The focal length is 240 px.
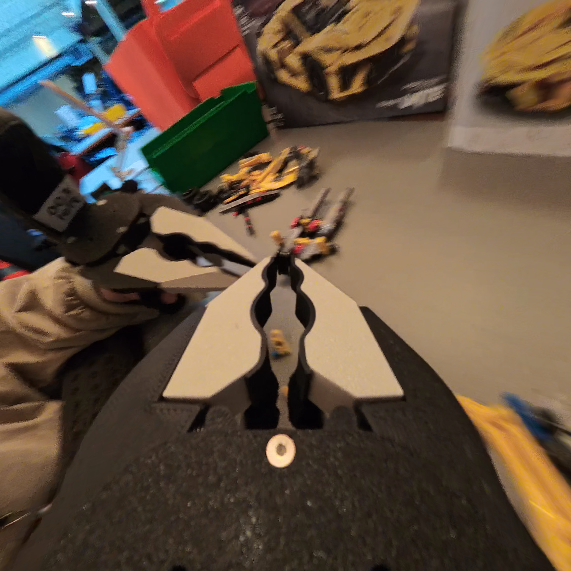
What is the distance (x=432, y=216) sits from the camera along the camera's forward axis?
24.6cm

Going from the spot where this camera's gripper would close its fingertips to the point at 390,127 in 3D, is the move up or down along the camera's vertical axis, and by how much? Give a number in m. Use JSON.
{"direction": "up", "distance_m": 0.236}

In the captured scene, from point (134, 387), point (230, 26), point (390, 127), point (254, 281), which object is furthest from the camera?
point (230, 26)

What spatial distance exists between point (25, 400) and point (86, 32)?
7.026 m

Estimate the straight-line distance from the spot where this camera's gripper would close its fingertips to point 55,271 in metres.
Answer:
0.295

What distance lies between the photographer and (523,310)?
0.166 meters

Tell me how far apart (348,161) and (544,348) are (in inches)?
12.89

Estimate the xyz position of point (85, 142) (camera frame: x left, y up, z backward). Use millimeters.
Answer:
(2111, 1513, -2525)

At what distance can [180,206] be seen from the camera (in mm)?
206

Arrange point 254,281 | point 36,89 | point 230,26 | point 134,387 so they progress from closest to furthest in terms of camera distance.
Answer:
point 134,387 → point 254,281 → point 230,26 → point 36,89

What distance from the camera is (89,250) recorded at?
189 mm

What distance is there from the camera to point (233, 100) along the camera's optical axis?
1.633 feet

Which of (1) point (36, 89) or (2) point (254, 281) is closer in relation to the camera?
(2) point (254, 281)

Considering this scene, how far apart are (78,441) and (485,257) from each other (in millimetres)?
400

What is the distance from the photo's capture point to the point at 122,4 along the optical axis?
4452mm

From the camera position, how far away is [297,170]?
365 mm

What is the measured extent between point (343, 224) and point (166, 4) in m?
3.598

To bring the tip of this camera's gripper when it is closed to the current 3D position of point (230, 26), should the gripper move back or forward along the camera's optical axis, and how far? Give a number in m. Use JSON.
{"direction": "forward", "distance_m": 0.471}

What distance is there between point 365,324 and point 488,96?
30.1cm

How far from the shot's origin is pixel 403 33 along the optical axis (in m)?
0.308

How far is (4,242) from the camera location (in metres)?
0.962

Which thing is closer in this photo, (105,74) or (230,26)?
(230,26)

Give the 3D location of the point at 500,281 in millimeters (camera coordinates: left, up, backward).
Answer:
(-164, 3, -183)

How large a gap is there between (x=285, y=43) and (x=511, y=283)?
51.1 cm

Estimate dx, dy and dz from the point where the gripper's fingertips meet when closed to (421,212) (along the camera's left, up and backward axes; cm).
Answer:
(-14.4, 6.2, -10.1)

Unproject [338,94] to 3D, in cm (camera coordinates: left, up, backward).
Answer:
(-9.3, 33.4, -41.9)

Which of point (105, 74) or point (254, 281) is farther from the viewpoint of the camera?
point (105, 74)
